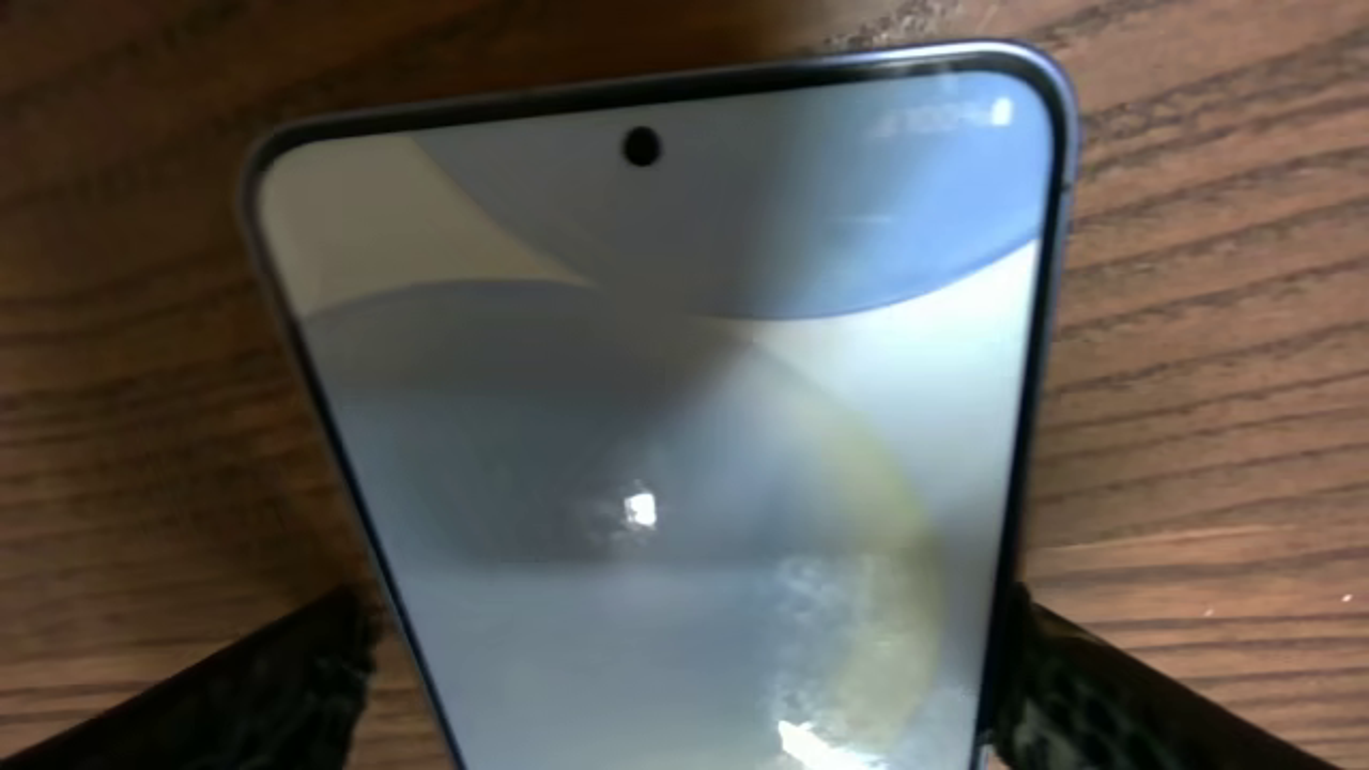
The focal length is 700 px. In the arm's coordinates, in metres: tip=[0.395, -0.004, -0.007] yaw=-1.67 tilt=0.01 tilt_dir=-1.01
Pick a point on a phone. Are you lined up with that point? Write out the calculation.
Phone: at (664, 296)
Spot straight below the gripper: (679, 632)
Offset right in the picture ~ -0.002 m
Offset up in the picture ~ 0.050 m
Picture right, in the arm's axes = (cos(yaw), sin(yaw)) = (cos(-1.67), sin(-1.67)) = (-0.099, -0.995)
Picture up, in the arm's axes = (-sin(yaw), cos(yaw)) = (0.995, -0.099)
Move = offset right * picture right + offset up * picture up = -0.002 * (-0.099, -0.995) + 0.050 * (0.995, -0.099) = (0.050, -0.003) m
Target = tip + move = (0.395, -0.004) + (0.050, -0.003) = (0.445, -0.007) m
Length of the move = sqrt(0.050**2 + (-0.003)**2) = 0.050 m
Lined up (within 0.02 m)? 0.050 >= 0.02, so no
